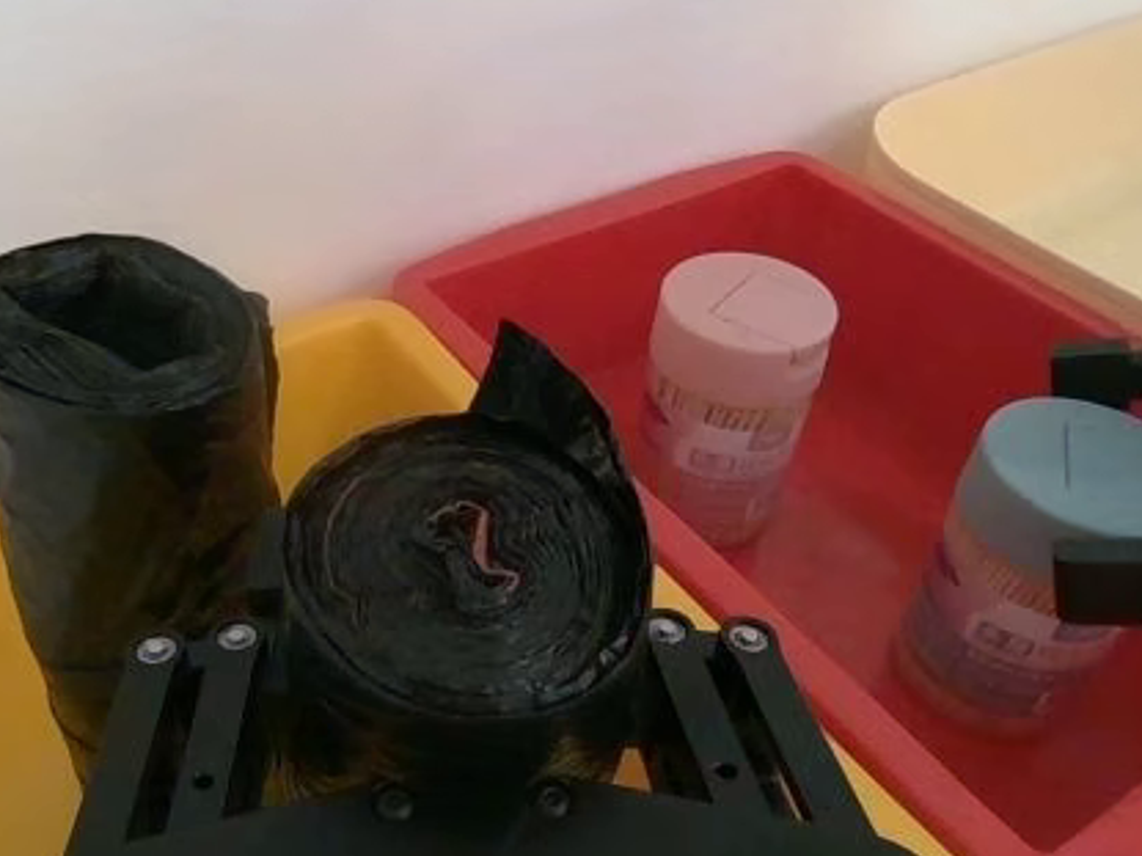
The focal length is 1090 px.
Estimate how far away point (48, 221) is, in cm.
29.1
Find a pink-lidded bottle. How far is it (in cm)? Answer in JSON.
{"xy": [741, 317], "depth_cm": 29.8}
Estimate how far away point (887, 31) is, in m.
0.409
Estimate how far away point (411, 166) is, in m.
0.343
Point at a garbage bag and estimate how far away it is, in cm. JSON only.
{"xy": [119, 364], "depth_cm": 15.7}
